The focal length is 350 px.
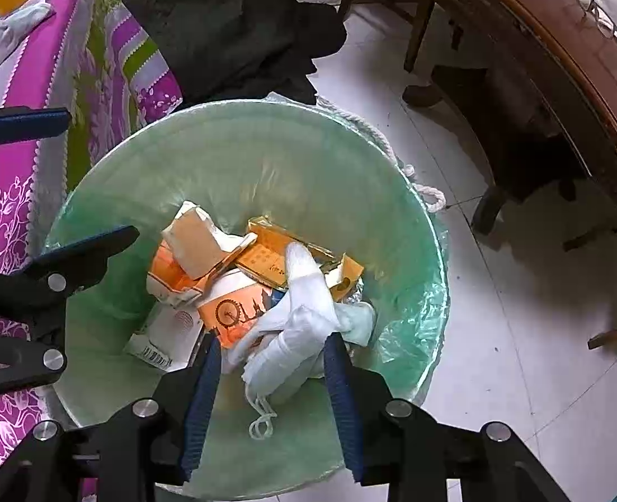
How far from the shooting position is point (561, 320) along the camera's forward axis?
36.51 inches

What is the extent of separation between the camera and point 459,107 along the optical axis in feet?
3.059

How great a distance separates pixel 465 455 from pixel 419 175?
1089 mm

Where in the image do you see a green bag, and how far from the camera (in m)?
(245, 119), 0.228 m

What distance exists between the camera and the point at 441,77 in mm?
969

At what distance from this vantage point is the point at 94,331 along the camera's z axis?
0.218 meters

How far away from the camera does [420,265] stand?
202mm

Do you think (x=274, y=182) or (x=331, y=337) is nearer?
(x=331, y=337)

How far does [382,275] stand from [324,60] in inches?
48.03

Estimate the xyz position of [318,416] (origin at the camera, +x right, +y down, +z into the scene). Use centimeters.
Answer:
(0.9, 11.4, 21.8)

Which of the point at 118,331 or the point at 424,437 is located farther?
the point at 118,331

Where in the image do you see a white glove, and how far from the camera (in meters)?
[301,309], 0.223 meters

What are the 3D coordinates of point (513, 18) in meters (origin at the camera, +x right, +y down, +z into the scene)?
(0.261, -0.281, 0.294)

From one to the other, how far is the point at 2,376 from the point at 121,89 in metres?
0.566

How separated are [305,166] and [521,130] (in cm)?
94.6

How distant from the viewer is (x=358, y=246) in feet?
0.955

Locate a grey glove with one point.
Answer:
(0,35)

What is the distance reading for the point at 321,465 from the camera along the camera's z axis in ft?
0.511

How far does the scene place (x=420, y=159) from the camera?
1084 millimetres

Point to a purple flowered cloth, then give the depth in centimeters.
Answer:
(10, 186), 19.3 centimeters

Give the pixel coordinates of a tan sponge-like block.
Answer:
(192, 243)

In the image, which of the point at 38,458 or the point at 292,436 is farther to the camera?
the point at 292,436
